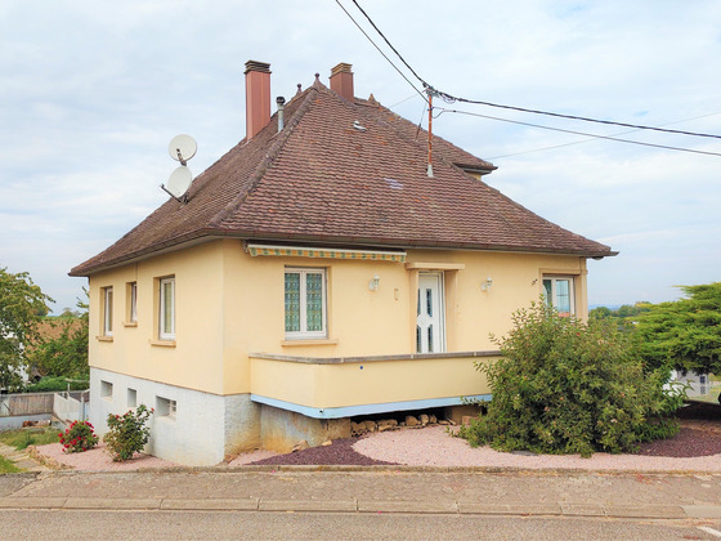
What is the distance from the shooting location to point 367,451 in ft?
31.0

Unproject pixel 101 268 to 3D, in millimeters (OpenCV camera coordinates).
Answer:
(-7062, -55, 17448)

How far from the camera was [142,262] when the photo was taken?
15.4 metres

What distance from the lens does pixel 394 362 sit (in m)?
10.8

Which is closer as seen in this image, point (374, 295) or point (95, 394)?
point (374, 295)

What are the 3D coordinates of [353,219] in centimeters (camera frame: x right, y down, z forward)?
(-14, -99, 1266)

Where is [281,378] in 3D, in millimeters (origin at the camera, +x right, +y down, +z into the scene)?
(-1317, 1781, 10770)

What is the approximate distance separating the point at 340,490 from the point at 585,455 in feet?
11.7

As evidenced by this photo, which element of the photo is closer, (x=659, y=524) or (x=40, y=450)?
(x=659, y=524)

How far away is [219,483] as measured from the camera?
8.23 metres

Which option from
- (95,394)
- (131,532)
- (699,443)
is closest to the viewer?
(131,532)

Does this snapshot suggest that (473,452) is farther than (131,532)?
Yes

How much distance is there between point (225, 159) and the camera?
1871 centimetres

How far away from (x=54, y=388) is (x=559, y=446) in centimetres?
2969

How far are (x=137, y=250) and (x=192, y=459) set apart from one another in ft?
15.0

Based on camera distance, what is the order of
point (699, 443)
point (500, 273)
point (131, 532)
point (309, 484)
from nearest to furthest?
point (131, 532), point (309, 484), point (699, 443), point (500, 273)

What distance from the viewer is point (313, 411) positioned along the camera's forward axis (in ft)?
33.1

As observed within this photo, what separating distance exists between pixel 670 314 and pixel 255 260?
25.3ft

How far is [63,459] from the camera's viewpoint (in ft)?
47.9

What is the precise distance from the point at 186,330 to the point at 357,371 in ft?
14.0

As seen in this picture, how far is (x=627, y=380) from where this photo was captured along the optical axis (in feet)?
32.2

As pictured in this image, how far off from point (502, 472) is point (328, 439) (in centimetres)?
312

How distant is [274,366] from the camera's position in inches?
432
